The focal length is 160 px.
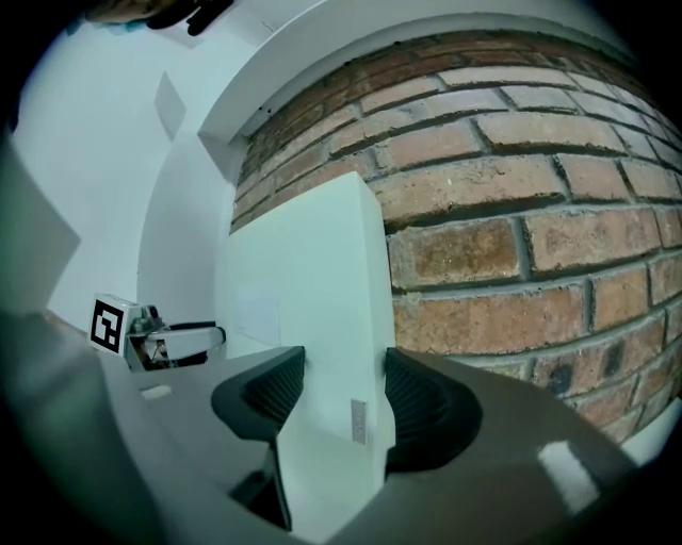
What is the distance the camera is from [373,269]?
9.7 centimetres

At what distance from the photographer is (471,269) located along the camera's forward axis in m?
0.108

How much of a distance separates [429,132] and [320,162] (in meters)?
0.145

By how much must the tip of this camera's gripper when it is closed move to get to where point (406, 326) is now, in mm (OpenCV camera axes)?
(61, -4, 23)

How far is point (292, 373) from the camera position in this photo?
8.2 cm

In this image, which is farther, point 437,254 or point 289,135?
point 289,135

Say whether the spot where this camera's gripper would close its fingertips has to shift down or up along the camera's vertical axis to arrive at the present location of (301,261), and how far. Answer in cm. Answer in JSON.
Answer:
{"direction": "up", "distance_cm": 5.8}

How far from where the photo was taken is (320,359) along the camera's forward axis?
0.096 m

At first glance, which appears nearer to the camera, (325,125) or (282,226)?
(282,226)

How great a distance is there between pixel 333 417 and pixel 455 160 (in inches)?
9.28

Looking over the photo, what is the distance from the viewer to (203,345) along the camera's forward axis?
142 mm

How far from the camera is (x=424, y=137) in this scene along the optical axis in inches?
5.14

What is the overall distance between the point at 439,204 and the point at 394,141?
94 millimetres

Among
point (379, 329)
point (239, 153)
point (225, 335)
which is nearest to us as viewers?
point (379, 329)

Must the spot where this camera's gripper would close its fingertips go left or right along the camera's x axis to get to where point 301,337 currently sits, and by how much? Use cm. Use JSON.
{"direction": "left", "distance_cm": 2.2}

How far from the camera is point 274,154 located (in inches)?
10.73

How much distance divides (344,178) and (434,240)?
0.087 meters

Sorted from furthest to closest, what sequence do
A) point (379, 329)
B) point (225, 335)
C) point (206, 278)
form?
point (206, 278), point (225, 335), point (379, 329)

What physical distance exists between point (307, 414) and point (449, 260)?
16.4 cm

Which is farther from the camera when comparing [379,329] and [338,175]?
[338,175]

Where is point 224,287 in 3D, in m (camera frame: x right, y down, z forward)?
(-0.127, 0.020, 0.147)

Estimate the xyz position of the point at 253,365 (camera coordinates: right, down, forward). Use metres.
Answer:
(-0.042, 0.044, 0.062)

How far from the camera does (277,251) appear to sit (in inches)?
4.47

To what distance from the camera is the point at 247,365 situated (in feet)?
0.200

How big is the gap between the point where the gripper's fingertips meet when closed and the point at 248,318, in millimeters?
80

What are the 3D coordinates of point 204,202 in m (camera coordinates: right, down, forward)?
(-0.331, -0.157, 0.292)

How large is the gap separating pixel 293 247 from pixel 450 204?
0.133 m
